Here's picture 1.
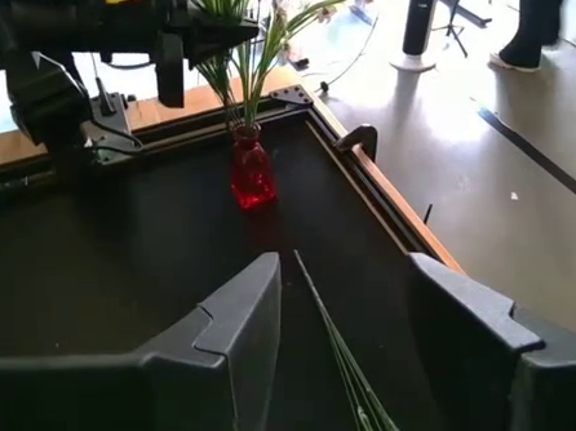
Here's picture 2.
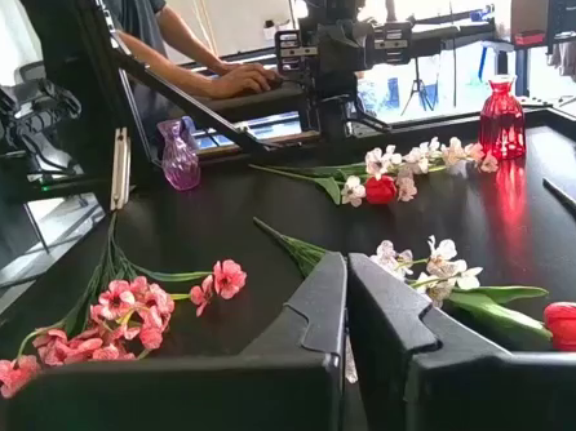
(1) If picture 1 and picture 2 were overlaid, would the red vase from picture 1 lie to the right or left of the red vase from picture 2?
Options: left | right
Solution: left
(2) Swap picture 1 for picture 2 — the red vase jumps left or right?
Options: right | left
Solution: right
